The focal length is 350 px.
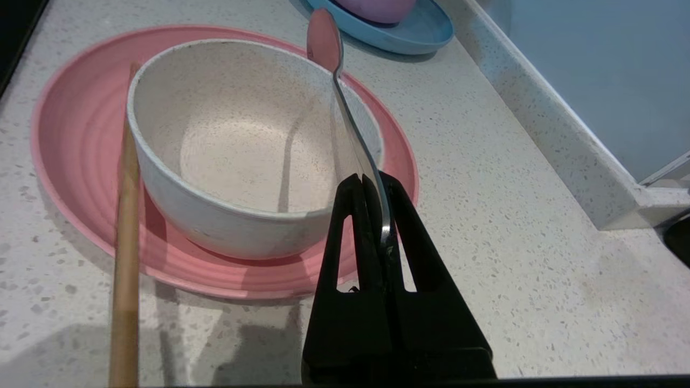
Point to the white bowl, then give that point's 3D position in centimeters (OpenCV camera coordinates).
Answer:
(226, 140), at (-6.7, -3.4, 20.2)

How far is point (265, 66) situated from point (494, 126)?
0.841 ft

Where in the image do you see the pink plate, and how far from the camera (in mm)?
(70, 145), 163 mm

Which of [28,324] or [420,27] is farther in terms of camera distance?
[420,27]

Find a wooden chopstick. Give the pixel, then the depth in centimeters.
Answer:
[126,243], 14.2 centimeters

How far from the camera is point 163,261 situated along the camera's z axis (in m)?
0.153

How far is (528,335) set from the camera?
0.210 meters

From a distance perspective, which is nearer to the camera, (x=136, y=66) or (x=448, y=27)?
(x=136, y=66)

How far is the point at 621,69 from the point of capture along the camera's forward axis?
1.003 feet

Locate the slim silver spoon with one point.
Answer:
(345,115)

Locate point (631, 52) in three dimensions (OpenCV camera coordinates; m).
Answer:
(0.251, -0.128, 0.300)

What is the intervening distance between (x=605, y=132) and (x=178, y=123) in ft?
1.149

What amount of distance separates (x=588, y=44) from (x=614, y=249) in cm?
19.5

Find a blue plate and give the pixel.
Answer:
[415,32]

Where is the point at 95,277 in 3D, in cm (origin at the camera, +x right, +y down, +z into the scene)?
(-10.6, 3.4, 14.9)

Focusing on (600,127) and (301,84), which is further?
(600,127)

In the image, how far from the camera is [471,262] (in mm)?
231

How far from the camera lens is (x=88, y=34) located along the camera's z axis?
0.234 metres

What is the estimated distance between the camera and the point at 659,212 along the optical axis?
1.000 feet

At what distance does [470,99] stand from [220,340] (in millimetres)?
335

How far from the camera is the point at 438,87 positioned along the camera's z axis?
1.190 feet

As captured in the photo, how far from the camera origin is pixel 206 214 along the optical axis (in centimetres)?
12.4
